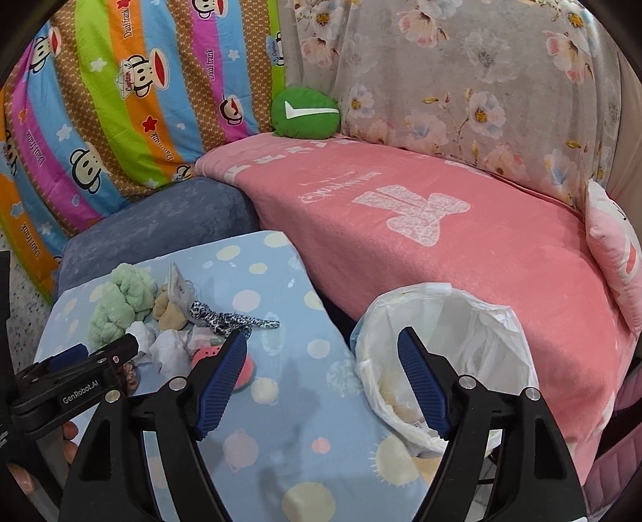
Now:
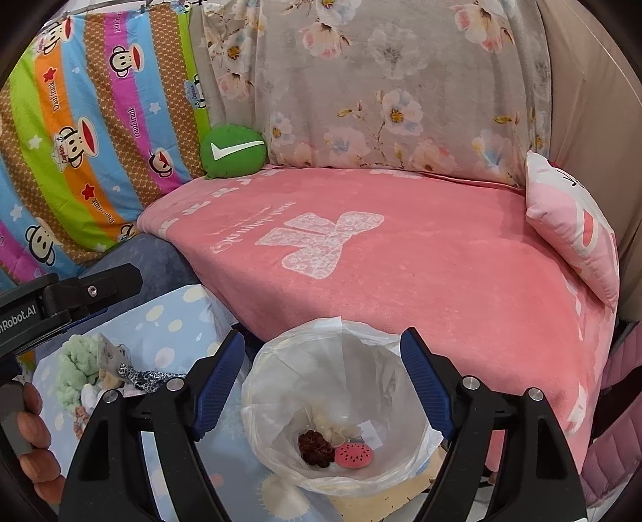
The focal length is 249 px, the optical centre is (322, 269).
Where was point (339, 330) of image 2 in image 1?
[448, 293]
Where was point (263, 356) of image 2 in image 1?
[377, 309]
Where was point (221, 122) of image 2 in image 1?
[297, 84]
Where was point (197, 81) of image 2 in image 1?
[278, 39]
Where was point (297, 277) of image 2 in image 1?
[405, 240]
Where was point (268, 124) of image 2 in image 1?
[347, 95]
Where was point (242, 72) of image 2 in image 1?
[329, 39]
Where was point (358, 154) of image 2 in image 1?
[435, 143]
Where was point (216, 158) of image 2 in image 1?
[288, 116]
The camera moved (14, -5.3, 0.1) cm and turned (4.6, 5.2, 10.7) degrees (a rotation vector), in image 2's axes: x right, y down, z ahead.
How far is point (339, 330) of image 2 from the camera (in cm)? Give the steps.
Match in image 1: (448, 293)
Lens distortion: too large to triangulate
Estimated depth ≈ 35.6 cm
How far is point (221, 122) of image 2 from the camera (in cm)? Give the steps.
Match in image 1: (297, 84)
Lens distortion: too large to triangulate
Estimated depth ≈ 108.0 cm
